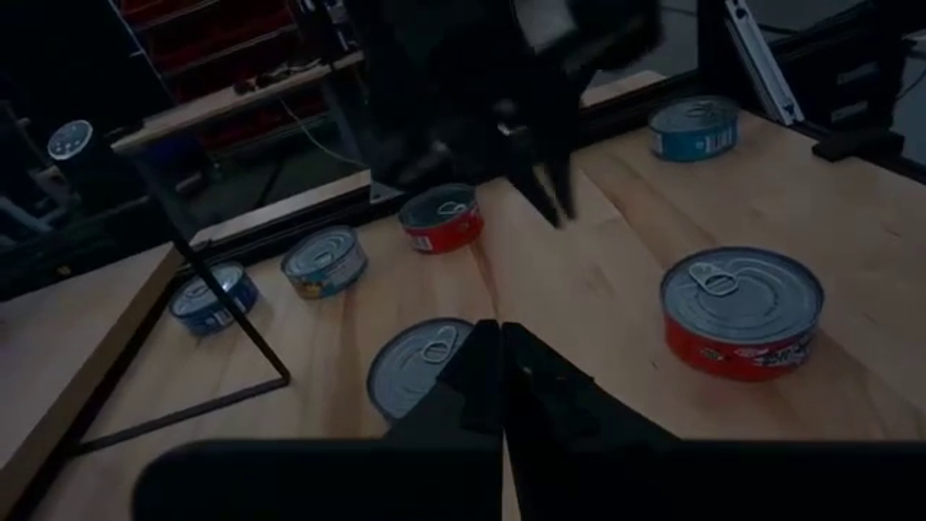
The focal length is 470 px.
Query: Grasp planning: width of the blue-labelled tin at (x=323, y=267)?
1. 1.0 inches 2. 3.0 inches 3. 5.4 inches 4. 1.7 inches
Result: 2
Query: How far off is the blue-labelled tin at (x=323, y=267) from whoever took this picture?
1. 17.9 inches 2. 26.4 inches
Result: 1
